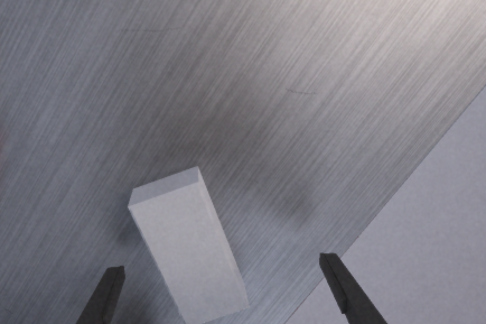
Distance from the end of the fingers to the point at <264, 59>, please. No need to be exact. roughly 0.07 metres
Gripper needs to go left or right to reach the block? left
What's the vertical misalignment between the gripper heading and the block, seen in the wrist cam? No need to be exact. up by 0.01 metres
